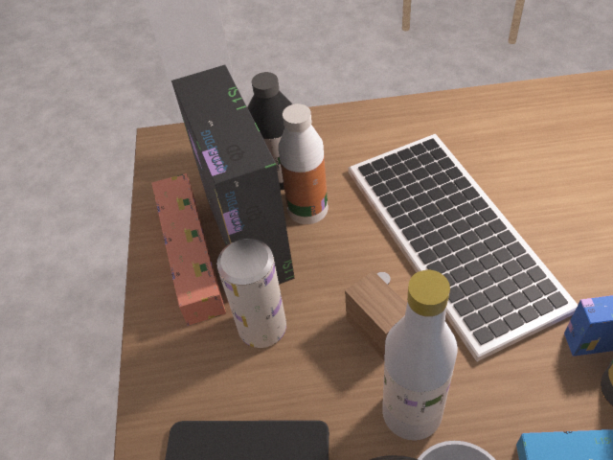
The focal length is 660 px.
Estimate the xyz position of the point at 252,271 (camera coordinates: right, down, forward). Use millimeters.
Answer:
(-50, 39, 610)

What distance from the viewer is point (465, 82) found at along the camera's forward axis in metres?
2.179

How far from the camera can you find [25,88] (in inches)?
91.39

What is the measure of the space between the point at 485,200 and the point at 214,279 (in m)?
0.337

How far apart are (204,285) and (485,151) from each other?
0.409 m

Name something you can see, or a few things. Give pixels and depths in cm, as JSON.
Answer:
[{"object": "bottle", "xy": [420, 359], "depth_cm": 51.7}, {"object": "can", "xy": [253, 291], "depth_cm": 61.9}, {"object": "box", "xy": [607, 321], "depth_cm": 62.1}]

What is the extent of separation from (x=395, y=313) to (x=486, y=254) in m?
0.159

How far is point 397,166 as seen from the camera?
2.736 ft

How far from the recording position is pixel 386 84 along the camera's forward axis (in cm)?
220.1

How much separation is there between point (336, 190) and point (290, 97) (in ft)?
4.645

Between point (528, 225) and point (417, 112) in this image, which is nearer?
point (528, 225)

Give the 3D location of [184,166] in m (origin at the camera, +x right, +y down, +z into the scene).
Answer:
(-0.163, -0.085, 0.885)

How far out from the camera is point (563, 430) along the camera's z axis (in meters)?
0.631

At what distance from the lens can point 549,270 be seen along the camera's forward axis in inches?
28.64

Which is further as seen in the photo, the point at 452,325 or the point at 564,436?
the point at 452,325

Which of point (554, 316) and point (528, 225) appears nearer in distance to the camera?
point (554, 316)

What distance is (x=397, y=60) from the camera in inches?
89.49

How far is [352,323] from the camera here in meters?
0.712
